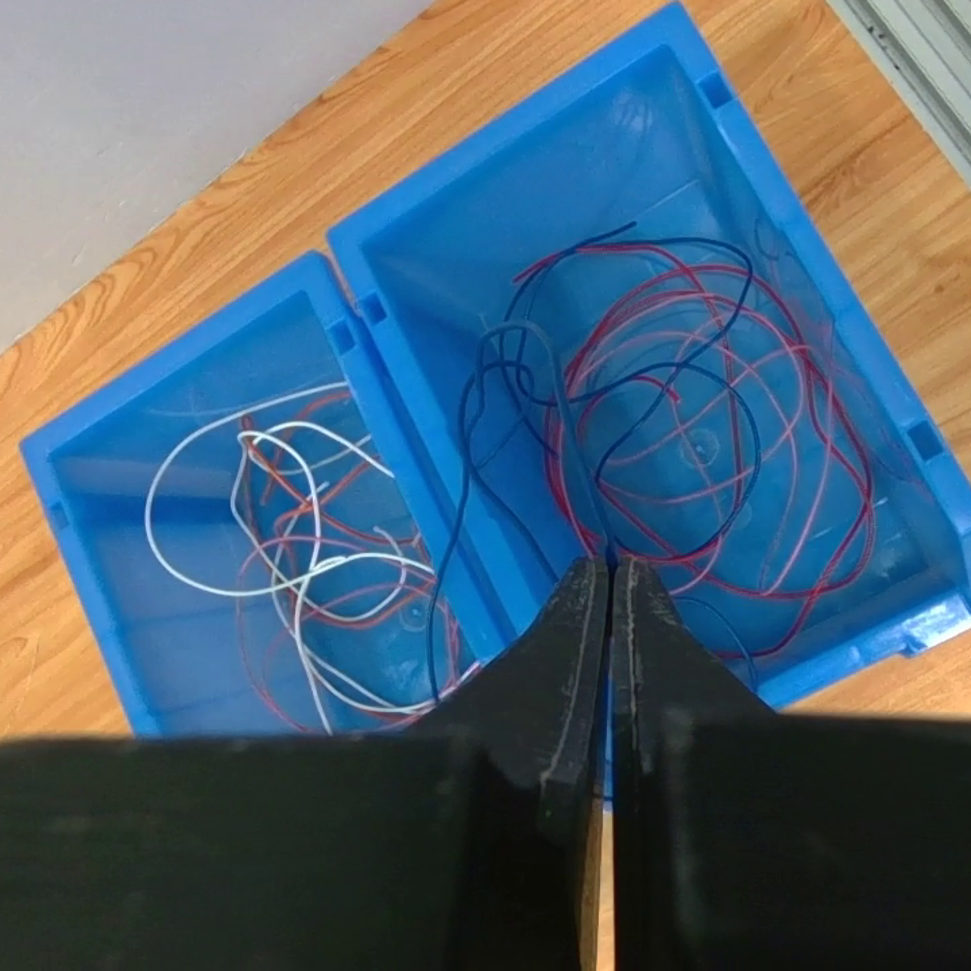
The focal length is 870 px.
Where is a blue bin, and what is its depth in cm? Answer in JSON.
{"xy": [622, 163], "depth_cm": 35.5}
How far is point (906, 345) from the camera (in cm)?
38.0
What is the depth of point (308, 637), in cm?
42.8
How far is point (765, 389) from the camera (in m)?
0.389
